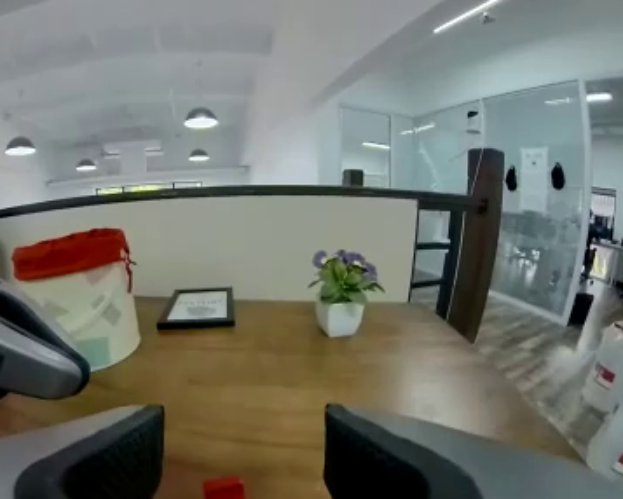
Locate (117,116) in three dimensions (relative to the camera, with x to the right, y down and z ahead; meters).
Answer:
(-3.772, -2.913, 4.193)

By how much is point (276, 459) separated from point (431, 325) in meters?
0.422

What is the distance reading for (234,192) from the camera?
2.509ft

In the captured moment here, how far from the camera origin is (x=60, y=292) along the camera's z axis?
23.7cm

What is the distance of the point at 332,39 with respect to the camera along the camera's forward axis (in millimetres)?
2426

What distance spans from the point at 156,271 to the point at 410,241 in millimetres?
930

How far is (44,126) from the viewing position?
331.9 cm

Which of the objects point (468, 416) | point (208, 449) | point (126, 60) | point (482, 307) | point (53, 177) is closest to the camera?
point (208, 449)

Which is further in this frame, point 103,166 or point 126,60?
point 103,166

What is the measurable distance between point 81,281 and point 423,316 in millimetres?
634

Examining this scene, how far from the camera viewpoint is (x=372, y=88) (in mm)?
3807

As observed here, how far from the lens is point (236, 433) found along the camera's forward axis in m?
0.228

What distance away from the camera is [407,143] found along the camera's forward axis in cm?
420.0

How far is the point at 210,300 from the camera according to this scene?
571 millimetres

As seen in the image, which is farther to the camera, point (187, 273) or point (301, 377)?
point (187, 273)

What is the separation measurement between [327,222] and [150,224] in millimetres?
556

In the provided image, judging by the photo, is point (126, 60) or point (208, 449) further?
point (126, 60)

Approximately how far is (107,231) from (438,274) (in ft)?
4.790

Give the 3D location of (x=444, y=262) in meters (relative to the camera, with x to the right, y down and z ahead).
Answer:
(0.692, 0.058, 1.370)

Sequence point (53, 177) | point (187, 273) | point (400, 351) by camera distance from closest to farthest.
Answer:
point (400, 351) < point (187, 273) < point (53, 177)

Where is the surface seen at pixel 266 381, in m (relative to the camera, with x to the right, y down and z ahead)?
(-0.055, 0.176, 0.323)

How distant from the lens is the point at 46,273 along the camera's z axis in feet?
0.730

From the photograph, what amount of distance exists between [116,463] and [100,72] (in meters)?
5.432
